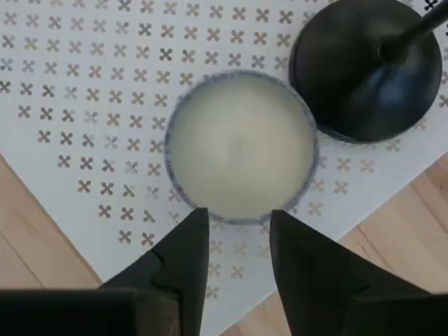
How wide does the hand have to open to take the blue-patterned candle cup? 6.0 centimetres
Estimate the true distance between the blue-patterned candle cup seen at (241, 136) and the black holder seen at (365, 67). 5.9 centimetres
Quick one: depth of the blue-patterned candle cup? 13.2 centimetres
